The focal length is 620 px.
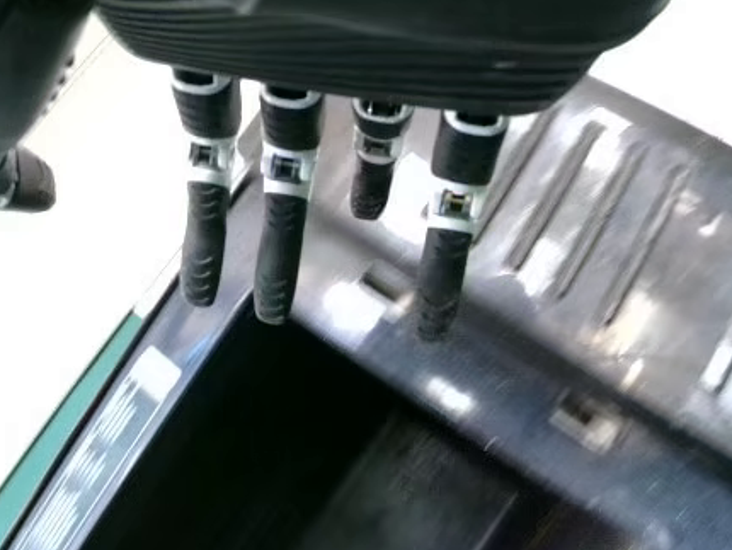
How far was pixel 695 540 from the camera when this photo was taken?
0.634ft

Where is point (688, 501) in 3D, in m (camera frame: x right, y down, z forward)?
(0.116, 0.083, 0.199)

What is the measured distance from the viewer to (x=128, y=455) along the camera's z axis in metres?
0.258

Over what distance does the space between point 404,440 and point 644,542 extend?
324 millimetres

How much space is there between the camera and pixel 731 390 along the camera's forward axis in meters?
0.194

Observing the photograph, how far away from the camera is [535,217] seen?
0.229 metres

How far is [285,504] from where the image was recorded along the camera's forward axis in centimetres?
46.6

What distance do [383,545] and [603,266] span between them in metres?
0.364

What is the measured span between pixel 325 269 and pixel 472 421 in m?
0.088

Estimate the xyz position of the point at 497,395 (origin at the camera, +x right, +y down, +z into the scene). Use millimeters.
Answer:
(50, 46, 232)

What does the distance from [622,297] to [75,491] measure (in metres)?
0.244

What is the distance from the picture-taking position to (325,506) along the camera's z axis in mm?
511

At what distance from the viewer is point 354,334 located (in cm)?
25.6

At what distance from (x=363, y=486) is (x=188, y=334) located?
29.3 centimetres

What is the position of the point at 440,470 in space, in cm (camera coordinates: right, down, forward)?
(6.1, 16.1, 49.9)

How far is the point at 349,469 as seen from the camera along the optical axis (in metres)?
0.515

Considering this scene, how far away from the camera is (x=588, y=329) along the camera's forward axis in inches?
8.40

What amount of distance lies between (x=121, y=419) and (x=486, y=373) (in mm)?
160
